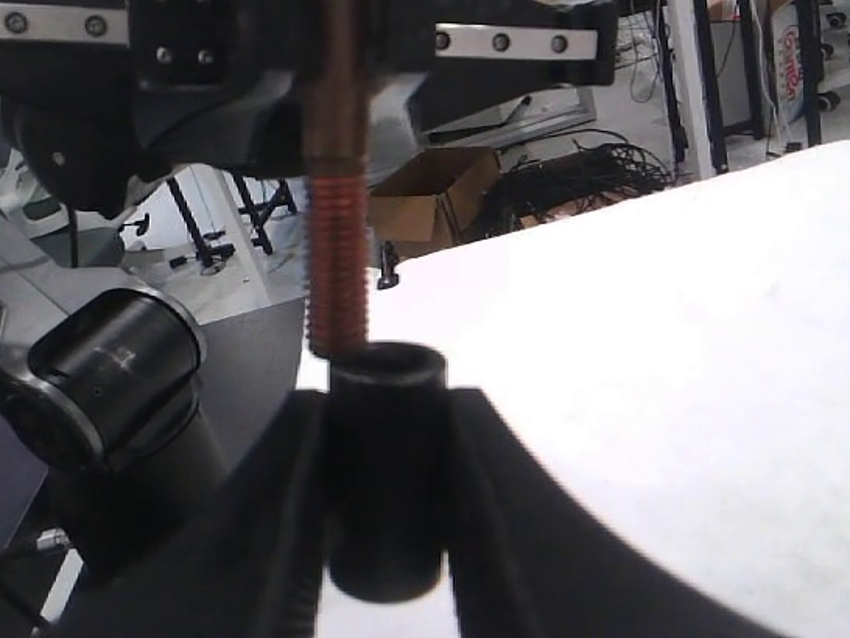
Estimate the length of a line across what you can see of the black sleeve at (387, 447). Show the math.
Physical size ≈ 3.6 cm
Edge pixels: (387, 343), (387, 602)
Size in the image = 602 − 343 = 259 px
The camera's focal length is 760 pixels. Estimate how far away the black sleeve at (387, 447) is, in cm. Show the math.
Depth = focal length × physical size / size in the image = 760 × 3.6 / 259 = 10.6 cm
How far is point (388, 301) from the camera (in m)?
0.683
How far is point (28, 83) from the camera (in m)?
0.160
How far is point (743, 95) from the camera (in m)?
2.351
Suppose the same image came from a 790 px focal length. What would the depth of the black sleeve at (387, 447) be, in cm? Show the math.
Depth = focal length × physical size / size in the image = 790 × 3.6 / 259 = 11.0 cm
